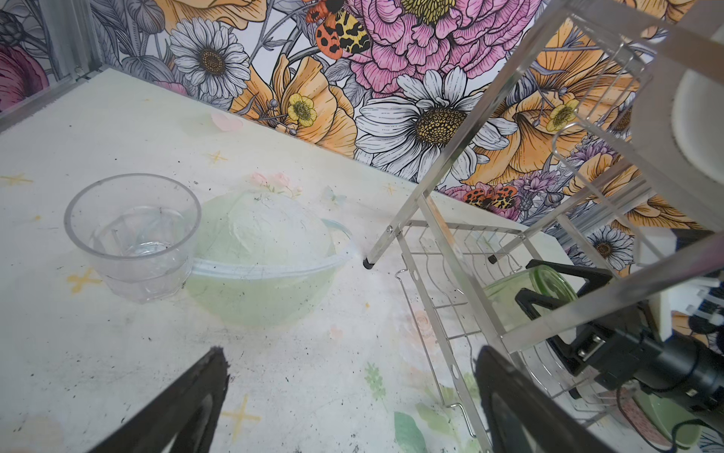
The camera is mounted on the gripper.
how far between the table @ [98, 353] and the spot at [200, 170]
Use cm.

23.1

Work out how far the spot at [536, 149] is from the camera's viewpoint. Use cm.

58.4

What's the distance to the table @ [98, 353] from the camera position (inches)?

8.2

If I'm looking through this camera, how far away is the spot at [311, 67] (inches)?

18.0

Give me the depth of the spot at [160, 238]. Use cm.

27.8

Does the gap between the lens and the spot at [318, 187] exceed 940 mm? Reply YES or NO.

NO

